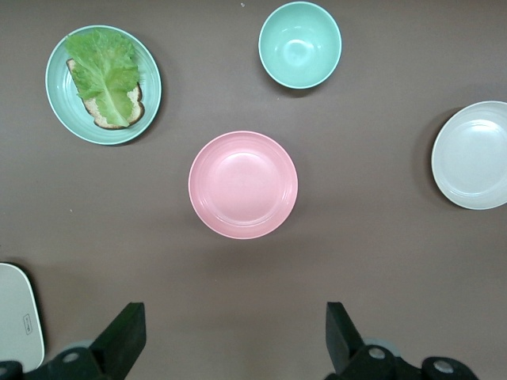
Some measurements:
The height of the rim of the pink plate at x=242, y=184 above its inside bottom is 2.1 centimeters.
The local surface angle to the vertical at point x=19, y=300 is 89 deg.
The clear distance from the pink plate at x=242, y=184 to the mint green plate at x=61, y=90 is 10.1 centimeters.
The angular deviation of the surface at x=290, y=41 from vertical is 77 deg.
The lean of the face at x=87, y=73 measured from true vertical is 79 deg.
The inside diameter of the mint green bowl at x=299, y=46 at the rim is 12.7 centimeters.
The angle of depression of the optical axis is 82 deg.
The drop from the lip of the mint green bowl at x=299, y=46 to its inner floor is 3.7 centimeters.
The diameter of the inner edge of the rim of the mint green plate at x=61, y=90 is 18.0 centimeters.
